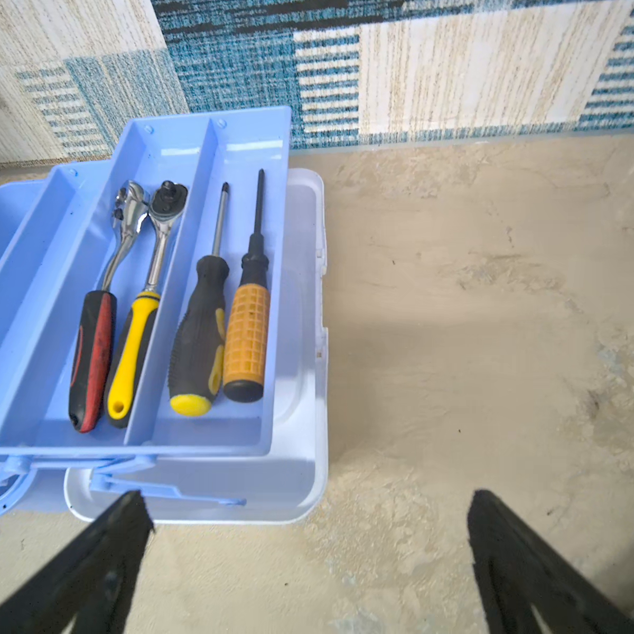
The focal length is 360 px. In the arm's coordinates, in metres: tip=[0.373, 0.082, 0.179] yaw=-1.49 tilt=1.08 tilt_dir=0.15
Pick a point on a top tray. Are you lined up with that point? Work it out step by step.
Top tray: pixel (240, 159)
Spot straight below the gripper: (336, 552)
Error right in the image ≈ -0.052 m
Error up in the image ≈ 0.224 m
Image right, in the arm's axes = (cos(yaw), sin(yaw)) = (cos(-1.49), sin(-1.49)) = (0.081, -0.997)
Image up, in the arm's axes = (-sin(yaw), cos(yaw)) = (0.997, 0.081)
Move = error right × image right + error up × image up = -0.052 × (0.081, -0.997) + 0.224 × (0.997, 0.081) = (0.219, 0.070) m
New position = tip + move = (0.373, 0.082) + (0.219, 0.070) = (0.592, 0.152) m
Length of the move = √(0.219² + 0.070²) = 0.230 m
Lined up (within 0.02 m)? 0.230 ≥ 0.02, so no
